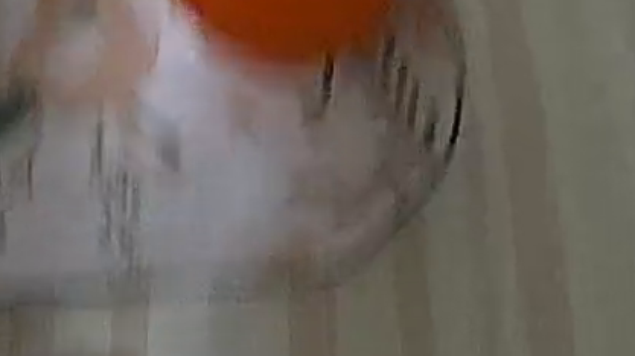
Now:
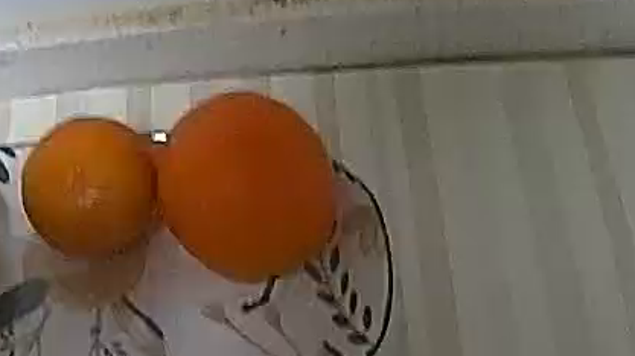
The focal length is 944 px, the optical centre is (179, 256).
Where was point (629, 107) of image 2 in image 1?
out of view
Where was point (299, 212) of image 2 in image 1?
out of view
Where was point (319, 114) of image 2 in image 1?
out of view
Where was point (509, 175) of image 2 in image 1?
out of view
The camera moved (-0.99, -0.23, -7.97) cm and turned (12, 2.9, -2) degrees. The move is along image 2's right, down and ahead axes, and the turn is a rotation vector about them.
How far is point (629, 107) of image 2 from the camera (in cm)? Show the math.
Match in image 1: out of view, so can't triangulate
Estimated depth ≈ 46.2 cm
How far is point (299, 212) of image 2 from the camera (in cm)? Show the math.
Match in image 1: out of view, so can't triangulate
Estimated depth ≈ 38.5 cm
